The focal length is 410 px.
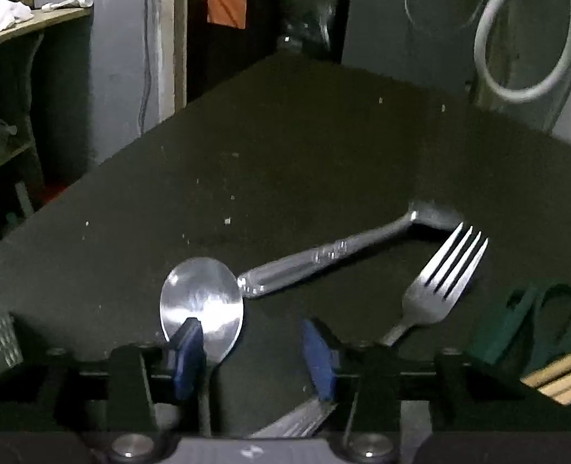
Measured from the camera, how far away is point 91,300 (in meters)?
0.188

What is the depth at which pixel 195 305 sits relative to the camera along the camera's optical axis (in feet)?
0.601

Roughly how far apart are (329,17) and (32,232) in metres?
1.636

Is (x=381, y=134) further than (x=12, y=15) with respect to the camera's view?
No

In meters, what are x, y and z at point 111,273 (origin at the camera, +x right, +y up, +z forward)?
(-0.094, -0.023, 0.205)

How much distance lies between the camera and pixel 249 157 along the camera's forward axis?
0.310 metres

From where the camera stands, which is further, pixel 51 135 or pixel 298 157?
pixel 51 135

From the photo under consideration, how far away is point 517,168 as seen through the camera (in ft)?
1.178

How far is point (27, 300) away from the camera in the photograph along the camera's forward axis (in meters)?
0.180

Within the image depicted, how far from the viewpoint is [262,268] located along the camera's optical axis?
0.205m

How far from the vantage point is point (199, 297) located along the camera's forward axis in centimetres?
18.7

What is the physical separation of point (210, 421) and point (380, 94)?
410 millimetres

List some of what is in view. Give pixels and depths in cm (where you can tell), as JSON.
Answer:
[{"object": "steel spoon", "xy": [201, 304]}, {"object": "fork", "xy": [440, 282], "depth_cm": 21.6}, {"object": "dark table", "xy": [303, 156], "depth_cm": 31.9}]

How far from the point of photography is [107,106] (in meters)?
0.978

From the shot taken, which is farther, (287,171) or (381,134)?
(381,134)

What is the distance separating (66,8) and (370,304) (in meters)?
1.024

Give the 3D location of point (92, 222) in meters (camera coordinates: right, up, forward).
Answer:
(-0.121, 0.006, 0.235)

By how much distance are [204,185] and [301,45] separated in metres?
1.462
